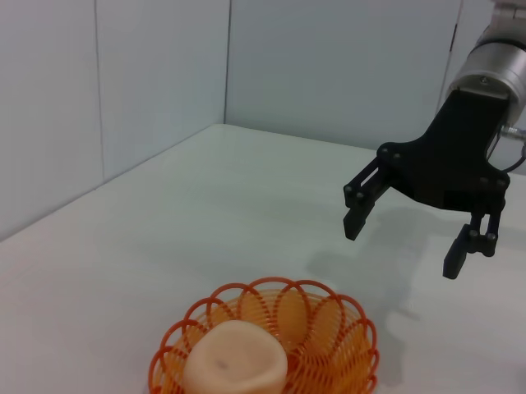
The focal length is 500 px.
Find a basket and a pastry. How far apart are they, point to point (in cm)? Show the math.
Basket: pixel (345, 345), depth ≈ 37.1 cm
Pastry: pixel (235, 362), depth ≈ 30.1 cm
Gap in the image plane ≈ 7.9 cm
Depth gap = 37.1 − 30.1 = 7.0 cm
Total distance = √(gap in the image plane² + depth gap²) = √(7.9² + 7.0²) = 10.6 cm
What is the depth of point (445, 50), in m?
0.814
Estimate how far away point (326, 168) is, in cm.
79.1
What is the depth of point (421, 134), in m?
0.873
